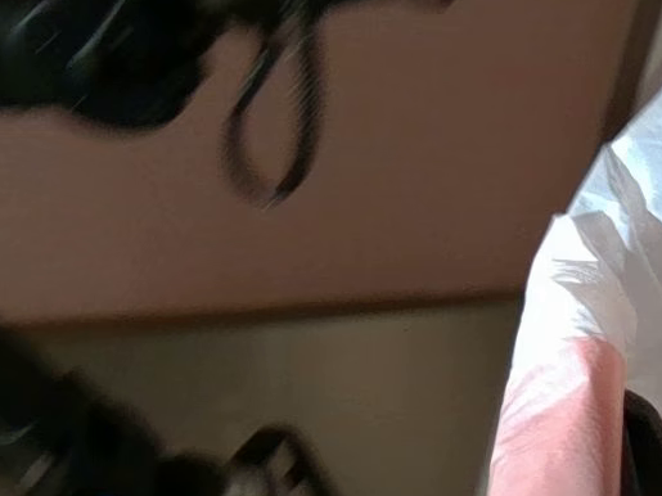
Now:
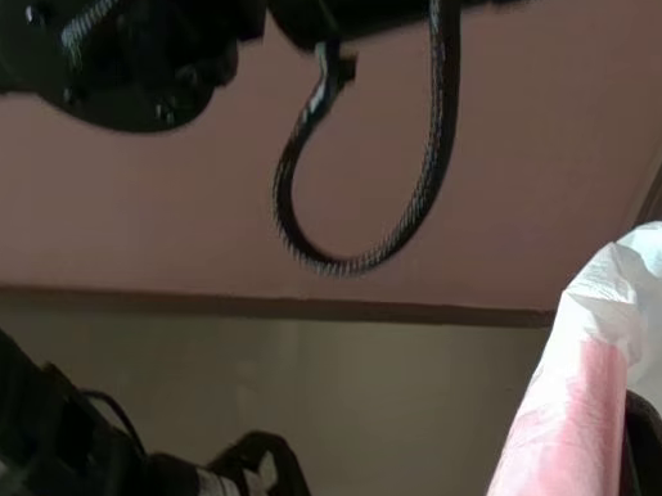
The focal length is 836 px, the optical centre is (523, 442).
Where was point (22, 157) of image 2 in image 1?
[13, 202]
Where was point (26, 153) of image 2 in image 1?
[16, 198]
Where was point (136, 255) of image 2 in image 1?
[127, 280]
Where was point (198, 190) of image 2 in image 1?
[176, 212]
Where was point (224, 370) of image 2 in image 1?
[219, 384]
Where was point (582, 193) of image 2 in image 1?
[526, 169]
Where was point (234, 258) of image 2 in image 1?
[217, 272]
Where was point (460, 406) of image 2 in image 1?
[444, 391]
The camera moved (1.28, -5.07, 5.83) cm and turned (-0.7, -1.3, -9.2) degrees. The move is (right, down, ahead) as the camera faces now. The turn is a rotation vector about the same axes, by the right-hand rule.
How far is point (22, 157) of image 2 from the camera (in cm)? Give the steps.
In image 1: (13, 202)
Lens distortion: small
With the camera's turn undone = (13, 202) rotated by (0.7, 1.3, 9.2) degrees = (82, 118)
Shift in x = 82 - 22 = 60 px
Pixels from centre = 82 - 523 = -441 px
Depth = (focal length * move right - pixels from centre * move ahead) / shift = (836 * 1.28 - (-441) * 5.83) / 60 = (1070.08 - (-2571.03)) / 60 = 3641.11 / 60 = 60.7 cm
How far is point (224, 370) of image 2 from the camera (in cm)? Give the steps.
In image 1: (219, 384)
Lens distortion: small
With the camera's turn undone = (219, 384) rotated by (0.7, 1.3, 9.2) degrees = (254, 328)
Shift in y = 328 - 370 = -42 px
Pixels from centre = 328 - 442 = -114 px
Depth = (focal length * move down - pixels from centre * move ahead) / shift = (836 * (-5.07) - (-114) * 5.83) / (-42) = (-4238.52 - (-664.62)) / (-42) = -3573.9 / (-42) = 85.1 cm
